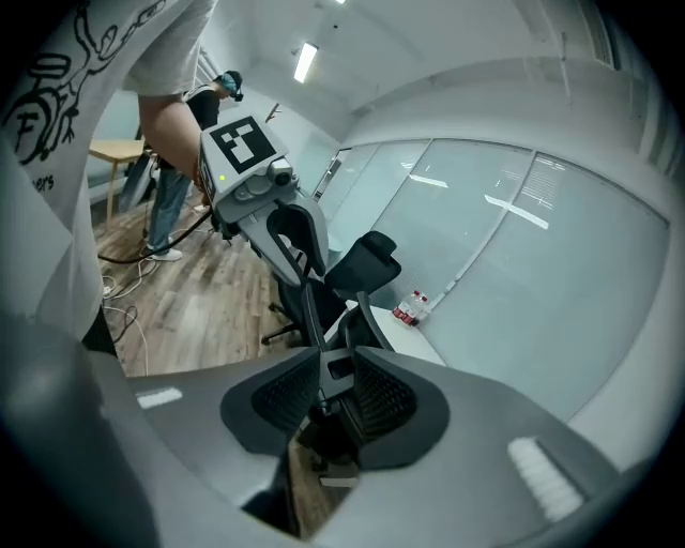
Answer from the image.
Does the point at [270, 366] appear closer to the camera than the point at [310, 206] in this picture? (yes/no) yes
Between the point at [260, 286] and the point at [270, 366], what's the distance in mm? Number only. 1624
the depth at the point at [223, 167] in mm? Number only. 113
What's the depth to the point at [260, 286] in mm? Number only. 1503
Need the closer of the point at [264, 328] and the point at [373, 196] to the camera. point at [264, 328]
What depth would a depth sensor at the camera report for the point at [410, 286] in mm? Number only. 1148
